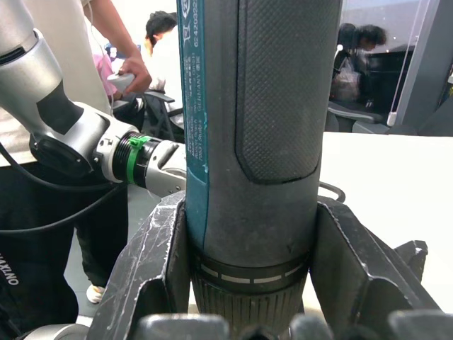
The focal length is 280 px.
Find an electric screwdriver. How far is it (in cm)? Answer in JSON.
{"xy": [257, 57], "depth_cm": 5.7}
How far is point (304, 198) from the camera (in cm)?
7.0
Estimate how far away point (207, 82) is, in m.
0.060
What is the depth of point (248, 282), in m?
0.074
